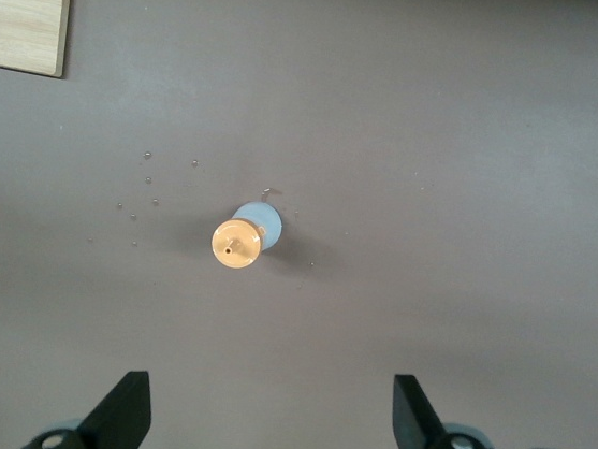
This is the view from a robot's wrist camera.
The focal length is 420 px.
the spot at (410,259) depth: 0.604 meters
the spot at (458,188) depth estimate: 0.588 meters
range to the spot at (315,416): 0.641 meters
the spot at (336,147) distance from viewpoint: 0.588 meters
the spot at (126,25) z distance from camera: 0.580 meters
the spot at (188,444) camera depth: 0.656 meters
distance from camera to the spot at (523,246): 0.594 meters
